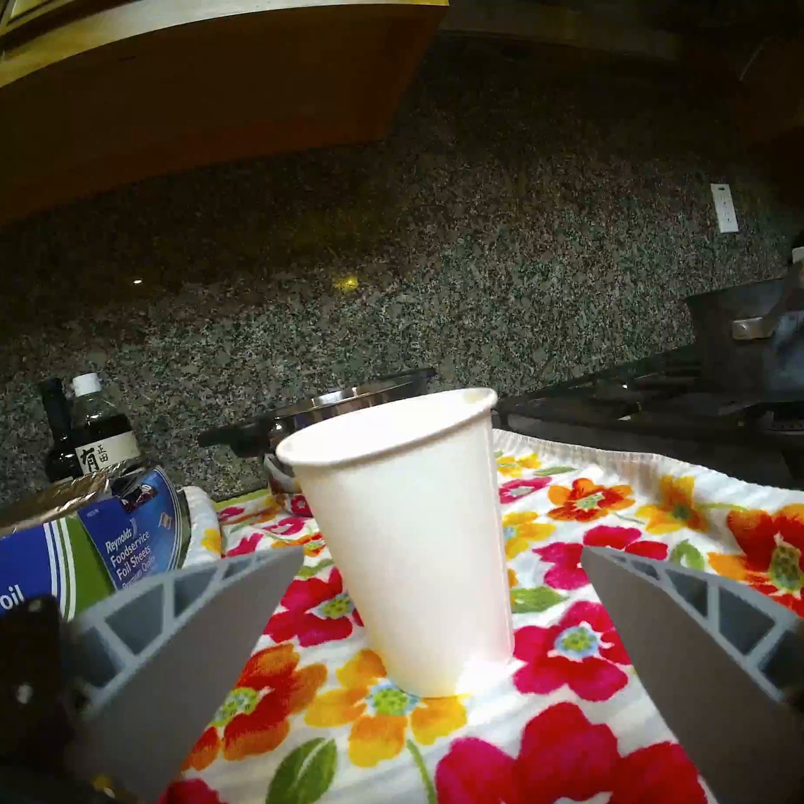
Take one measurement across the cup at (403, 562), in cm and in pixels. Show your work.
Real size ≈ 12.5 cm
Opposite edges: (384, 404), (419, 696)
Apparent size = √((419 - 384)² + (696 - 404)²) = 294 px
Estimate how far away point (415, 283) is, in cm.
64.3
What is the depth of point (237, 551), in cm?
35.8
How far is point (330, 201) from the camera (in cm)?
58.6
